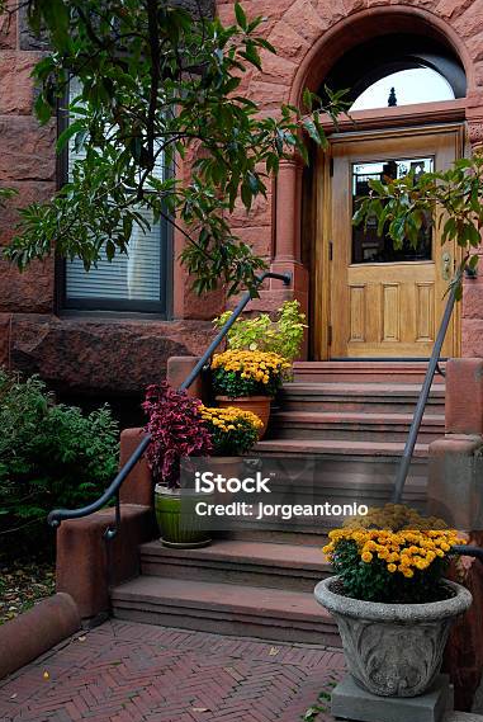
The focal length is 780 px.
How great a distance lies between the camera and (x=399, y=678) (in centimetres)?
353

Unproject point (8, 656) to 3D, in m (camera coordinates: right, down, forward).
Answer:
(-1.25, 1.58, 4.17)

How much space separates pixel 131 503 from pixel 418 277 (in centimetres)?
413

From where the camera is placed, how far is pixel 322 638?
445 cm

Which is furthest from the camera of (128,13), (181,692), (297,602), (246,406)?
(246,406)

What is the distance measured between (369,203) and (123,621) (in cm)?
310

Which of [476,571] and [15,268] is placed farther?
[15,268]

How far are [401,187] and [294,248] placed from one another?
500cm

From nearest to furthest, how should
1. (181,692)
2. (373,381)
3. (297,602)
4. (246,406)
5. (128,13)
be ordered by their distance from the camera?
(128,13), (181,692), (297,602), (246,406), (373,381)

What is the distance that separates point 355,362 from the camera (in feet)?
25.7

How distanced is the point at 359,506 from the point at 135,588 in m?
1.63

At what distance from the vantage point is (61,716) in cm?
363

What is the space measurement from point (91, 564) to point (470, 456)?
2.44 m

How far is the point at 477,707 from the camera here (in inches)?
176

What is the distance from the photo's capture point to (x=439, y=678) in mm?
3791

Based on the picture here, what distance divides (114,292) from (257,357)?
7.65ft

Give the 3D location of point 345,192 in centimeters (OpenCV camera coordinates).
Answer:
(115, -186, 860)

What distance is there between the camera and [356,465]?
5.67m

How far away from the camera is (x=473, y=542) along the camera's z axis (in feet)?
15.2

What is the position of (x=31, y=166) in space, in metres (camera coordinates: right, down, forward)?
(-2.06, -1.90, 7.64)

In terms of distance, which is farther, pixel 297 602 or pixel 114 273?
pixel 114 273

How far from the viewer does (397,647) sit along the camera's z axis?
11.6 feet

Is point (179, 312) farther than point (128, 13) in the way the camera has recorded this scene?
Yes
